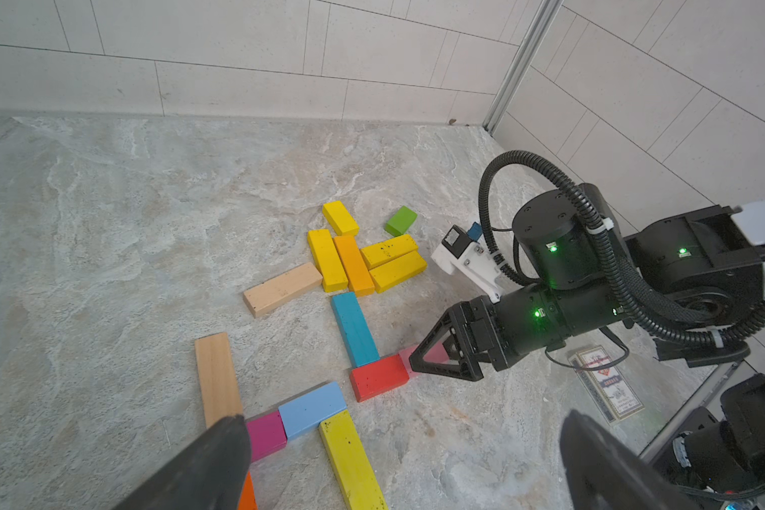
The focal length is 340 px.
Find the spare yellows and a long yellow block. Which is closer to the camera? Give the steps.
Spare yellows: pixel (326, 258), depth: about 44.4 cm
Long yellow block: pixel (352, 466), depth: about 30.3 cm
Comparison: 30.3 < 44.4
Answer: long yellow block
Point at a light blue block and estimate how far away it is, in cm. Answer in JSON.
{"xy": [310, 411], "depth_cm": 32.0}
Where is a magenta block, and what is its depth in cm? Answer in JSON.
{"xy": [267, 434], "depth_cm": 29.8}
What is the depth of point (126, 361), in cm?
30.1
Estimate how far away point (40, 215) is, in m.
0.36
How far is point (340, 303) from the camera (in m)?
0.41
